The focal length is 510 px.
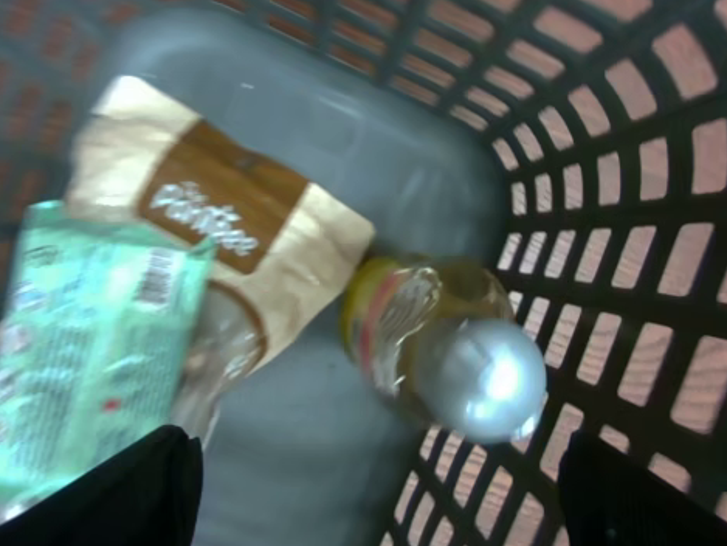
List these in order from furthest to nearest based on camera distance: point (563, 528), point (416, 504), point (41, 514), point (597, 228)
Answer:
point (416, 504) → point (597, 228) → point (563, 528) → point (41, 514)

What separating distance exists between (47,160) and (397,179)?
0.595 ft

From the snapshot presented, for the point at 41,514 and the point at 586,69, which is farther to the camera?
the point at 586,69

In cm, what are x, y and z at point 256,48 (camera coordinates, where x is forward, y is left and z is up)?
(27.8, 5.9, 12.3)

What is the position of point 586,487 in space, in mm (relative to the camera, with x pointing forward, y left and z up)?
(84, -38, -36)

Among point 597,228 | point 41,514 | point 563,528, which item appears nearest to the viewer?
point 41,514

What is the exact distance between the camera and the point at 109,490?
6.9 centimetres

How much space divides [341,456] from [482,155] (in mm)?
192

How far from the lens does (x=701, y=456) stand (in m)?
0.131

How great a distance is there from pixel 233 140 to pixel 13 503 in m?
0.199

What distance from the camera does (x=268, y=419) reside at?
0.285 m

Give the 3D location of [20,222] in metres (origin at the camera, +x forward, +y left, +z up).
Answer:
(0.247, 0.167, 0.025)

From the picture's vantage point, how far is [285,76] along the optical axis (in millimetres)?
283

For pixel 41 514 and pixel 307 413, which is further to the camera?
pixel 307 413

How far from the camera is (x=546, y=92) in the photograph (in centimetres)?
20.9

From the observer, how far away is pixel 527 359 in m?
0.127

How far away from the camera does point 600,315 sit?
0.187 meters

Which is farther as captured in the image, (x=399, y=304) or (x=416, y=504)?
(x=416, y=504)

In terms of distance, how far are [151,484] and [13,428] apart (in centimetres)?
17.5

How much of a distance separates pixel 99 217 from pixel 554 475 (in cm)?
22.9

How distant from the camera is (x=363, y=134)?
0.292m

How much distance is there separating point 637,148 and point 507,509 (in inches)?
5.72

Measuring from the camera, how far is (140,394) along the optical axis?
22.8 cm
